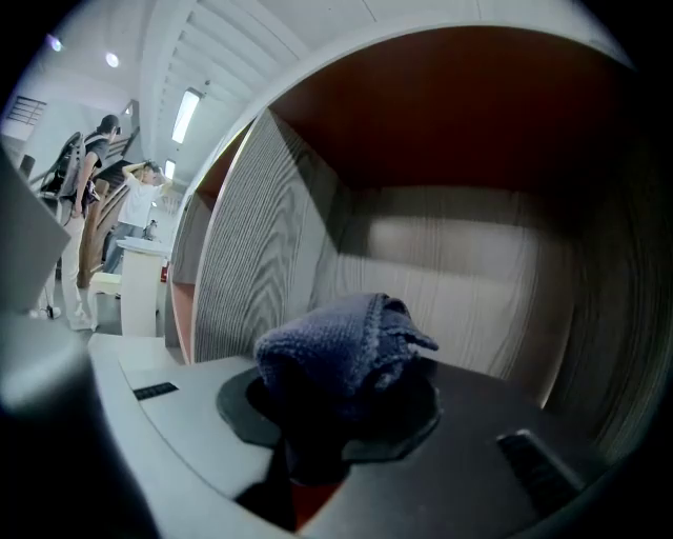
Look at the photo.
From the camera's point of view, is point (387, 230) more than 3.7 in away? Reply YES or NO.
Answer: YES
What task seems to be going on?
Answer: A gripper seems to be moving a bunched blue cloth into or out of a shelf compartment.
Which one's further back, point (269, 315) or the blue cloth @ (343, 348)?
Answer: point (269, 315)
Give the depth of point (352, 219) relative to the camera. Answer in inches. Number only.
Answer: 7.3
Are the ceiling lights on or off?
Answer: switched on
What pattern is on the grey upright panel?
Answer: It has a streaky wood-grain pattern with curved lines.
